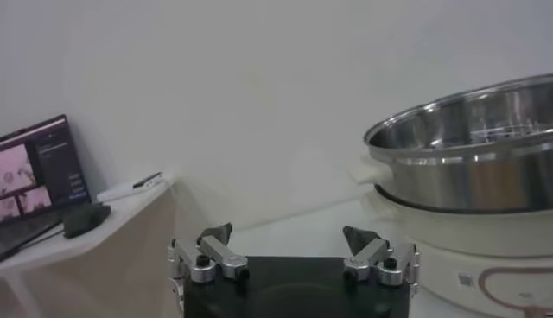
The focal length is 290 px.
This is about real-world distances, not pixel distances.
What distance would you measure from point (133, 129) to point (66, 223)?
1.049 ft

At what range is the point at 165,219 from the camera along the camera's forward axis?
0.82 meters

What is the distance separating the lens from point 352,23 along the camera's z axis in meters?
0.65

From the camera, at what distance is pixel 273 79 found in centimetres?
70.1

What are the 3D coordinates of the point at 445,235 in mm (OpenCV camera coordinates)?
(194, 87, 327)

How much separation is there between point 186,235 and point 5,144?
0.57 m

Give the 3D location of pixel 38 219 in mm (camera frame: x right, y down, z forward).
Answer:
(-671, 167, 788)

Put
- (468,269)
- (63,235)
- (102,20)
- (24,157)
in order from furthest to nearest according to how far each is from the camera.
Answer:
(24,157) > (102,20) > (63,235) > (468,269)

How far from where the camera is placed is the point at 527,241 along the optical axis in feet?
0.91

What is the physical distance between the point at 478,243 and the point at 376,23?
531 millimetres

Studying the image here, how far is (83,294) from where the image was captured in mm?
901

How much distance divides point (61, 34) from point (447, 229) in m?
0.94

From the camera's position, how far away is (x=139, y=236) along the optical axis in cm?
84.2

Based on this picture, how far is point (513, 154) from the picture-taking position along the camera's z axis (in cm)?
25.2

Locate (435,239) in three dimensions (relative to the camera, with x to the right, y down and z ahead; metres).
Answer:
(0.191, 0.097, 0.343)

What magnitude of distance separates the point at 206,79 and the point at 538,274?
69.5 centimetres

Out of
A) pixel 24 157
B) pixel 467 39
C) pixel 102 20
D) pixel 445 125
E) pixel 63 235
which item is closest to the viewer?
pixel 445 125

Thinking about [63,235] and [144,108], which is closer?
[63,235]

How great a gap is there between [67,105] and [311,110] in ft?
2.17

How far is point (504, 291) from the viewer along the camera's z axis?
1.014ft

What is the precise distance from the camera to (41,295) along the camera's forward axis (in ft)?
3.00

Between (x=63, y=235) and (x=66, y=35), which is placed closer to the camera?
(x=63, y=235)

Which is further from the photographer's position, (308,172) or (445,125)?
(308,172)
